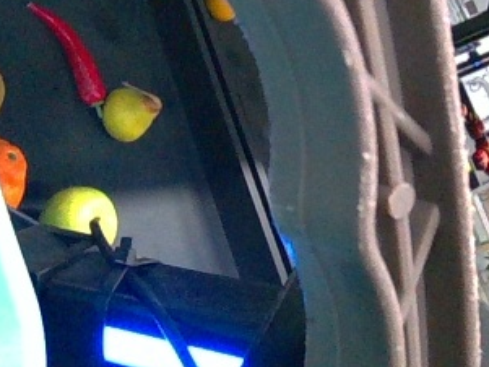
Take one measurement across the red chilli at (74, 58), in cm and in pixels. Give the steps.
Physical span ≈ 13.4 cm
Edges: (47, 10), (101, 103)
Span in pixels = √((101 − 47)² + (103 − 10)²) = 108 px
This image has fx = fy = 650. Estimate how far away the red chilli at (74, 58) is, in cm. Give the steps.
Depth = focal length × physical span ÷ span in pixels = 650 × 13.4 ÷ 108 = 80.6 cm
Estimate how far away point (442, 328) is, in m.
0.065
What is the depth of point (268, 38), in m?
0.063
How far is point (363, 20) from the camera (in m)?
0.062
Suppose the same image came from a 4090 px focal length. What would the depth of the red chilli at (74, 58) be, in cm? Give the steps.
Depth = focal length × physical span ÷ span in pixels = 4090 × 13.4 ÷ 108 = 507.5 cm
